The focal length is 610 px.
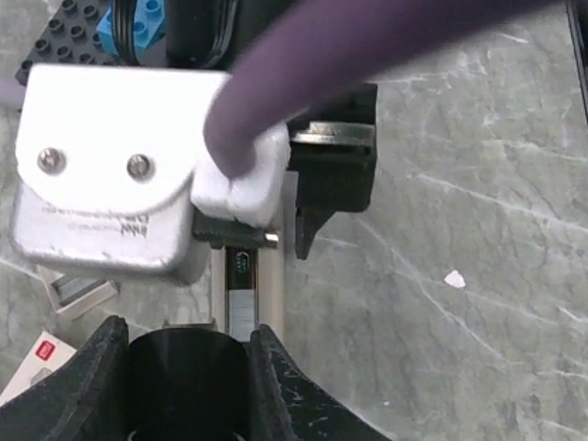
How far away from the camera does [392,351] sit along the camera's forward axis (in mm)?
291

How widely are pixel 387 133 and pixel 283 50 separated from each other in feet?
0.921

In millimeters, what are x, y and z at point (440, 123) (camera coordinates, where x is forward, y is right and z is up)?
(340, 76, 51)

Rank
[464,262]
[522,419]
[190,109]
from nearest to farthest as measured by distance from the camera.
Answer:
1. [190,109]
2. [522,419]
3. [464,262]

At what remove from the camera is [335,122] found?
0.178 metres

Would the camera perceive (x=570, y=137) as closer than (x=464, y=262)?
No

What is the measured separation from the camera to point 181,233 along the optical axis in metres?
0.121

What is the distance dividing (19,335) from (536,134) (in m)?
0.287

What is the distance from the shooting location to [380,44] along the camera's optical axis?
0.049 m

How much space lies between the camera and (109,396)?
0.099 meters

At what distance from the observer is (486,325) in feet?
0.968

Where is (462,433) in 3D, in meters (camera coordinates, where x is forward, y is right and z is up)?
(0.275, 0.074, -0.095)

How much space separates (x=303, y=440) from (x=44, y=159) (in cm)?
8.0

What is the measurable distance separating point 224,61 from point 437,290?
170 millimetres

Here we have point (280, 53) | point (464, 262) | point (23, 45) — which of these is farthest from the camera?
point (23, 45)

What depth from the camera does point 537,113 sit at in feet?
1.118

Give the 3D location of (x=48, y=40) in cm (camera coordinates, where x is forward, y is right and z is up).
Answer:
(36.0, -14.8, 10.9)

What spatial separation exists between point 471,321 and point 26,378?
0.212m

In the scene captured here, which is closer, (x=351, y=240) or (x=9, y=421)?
(x=9, y=421)

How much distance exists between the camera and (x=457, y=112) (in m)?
0.343

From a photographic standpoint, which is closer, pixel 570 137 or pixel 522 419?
pixel 522 419

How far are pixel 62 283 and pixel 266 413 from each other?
0.796 ft

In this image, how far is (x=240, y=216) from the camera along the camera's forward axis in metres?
0.120
